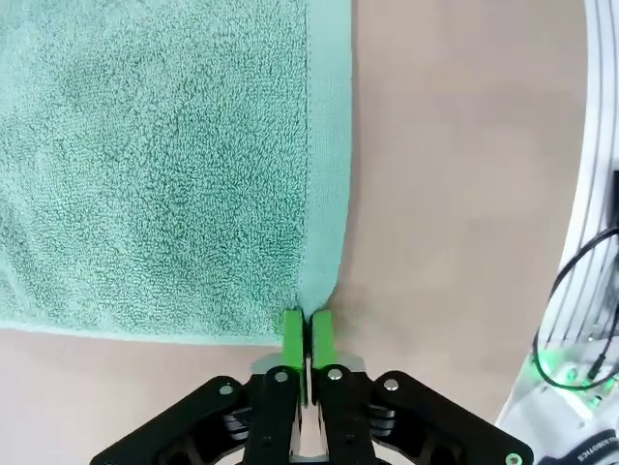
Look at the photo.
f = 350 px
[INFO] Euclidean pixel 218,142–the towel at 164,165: 23 mm
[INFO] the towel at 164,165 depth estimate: 126 mm
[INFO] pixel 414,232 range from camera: 147 mm
